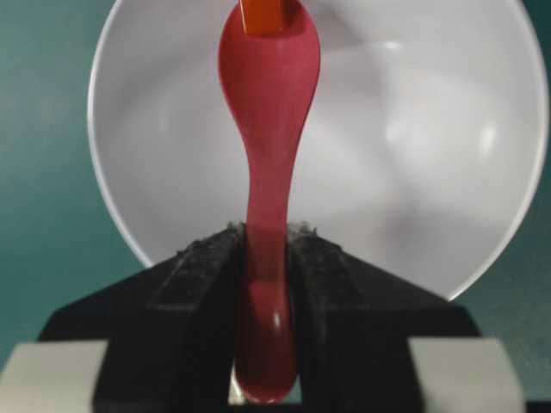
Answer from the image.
Locate the large round white bowl with one point. Answer skip if you can't see it. column 413, row 155
Which is further into the scene, point column 513, row 307 or point column 411, row 353? Point column 513, row 307
Find the distance between the pink-magenta plastic-looking soup spoon near column 268, row 172 and the camera. [millimetres]
Answer skip if you can't see it. 161 millimeters
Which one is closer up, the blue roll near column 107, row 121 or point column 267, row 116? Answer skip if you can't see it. skip
Estimate how far point column 463, row 71 lies from point column 179, row 44 in the physical scene. [millimetres] 107 millimeters
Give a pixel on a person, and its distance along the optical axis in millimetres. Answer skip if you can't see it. skip
